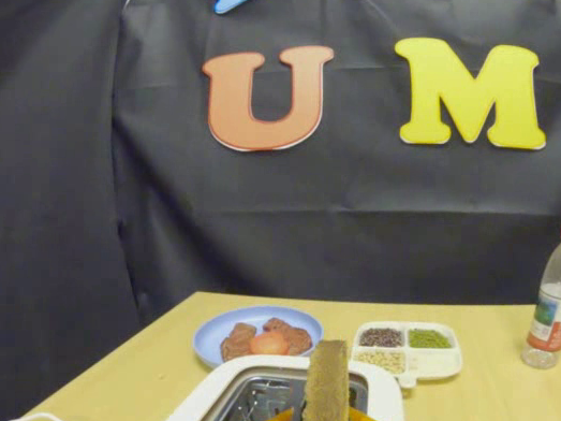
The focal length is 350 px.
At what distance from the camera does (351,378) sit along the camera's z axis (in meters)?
0.174

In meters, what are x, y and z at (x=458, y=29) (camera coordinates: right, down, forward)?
(0.412, -0.552, 0.670)

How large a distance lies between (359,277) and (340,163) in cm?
30.2

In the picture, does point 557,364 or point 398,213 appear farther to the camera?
point 398,213

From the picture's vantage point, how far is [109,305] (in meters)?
0.737

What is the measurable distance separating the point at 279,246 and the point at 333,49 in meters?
0.568

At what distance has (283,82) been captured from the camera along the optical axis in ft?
2.594

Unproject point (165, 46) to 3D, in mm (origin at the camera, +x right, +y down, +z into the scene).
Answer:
(-326, -516, 796)

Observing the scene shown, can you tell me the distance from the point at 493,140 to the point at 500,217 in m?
0.211

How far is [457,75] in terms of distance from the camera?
68.9 cm

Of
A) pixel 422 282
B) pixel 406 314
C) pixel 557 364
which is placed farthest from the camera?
pixel 422 282

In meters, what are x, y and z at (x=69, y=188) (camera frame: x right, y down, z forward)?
(-0.485, -0.077, 0.679)

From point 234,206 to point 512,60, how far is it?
814 millimetres

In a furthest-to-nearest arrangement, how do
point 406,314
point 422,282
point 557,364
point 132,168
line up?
point 132,168 > point 422,282 > point 406,314 > point 557,364

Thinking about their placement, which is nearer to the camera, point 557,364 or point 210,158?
point 557,364

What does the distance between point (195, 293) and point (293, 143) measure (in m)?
0.472

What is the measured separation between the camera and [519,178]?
66.4 centimetres

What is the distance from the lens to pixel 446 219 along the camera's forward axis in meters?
0.714

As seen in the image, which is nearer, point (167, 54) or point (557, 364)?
point (557, 364)

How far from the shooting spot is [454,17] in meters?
0.668

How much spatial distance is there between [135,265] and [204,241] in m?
0.199

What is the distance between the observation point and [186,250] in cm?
83.6

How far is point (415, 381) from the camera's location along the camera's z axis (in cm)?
36.9
